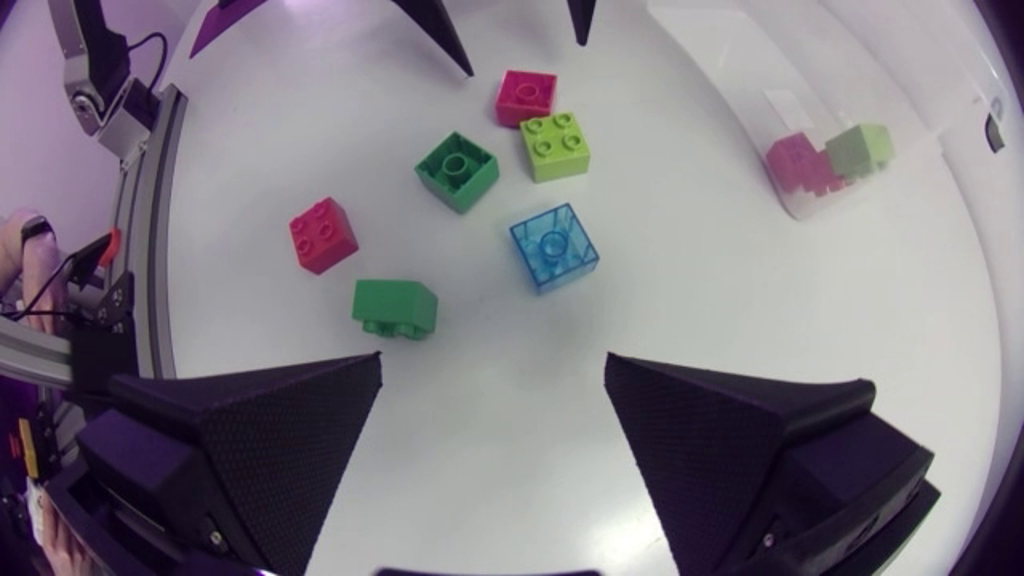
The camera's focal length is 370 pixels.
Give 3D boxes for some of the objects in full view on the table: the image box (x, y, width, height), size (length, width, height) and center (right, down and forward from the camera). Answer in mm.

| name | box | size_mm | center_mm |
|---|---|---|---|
| green toy brick | [352, 280, 86, 59] | [33, 23, 31] | [-54, 13, 170] |
| green toy brick | [416, 133, 83, 81] | [36, 35, 24] | [-29, -61, 191] |
| green toy brick | [520, 112, 70, 70] | [32, 32, 23] | [24, -77, 191] |

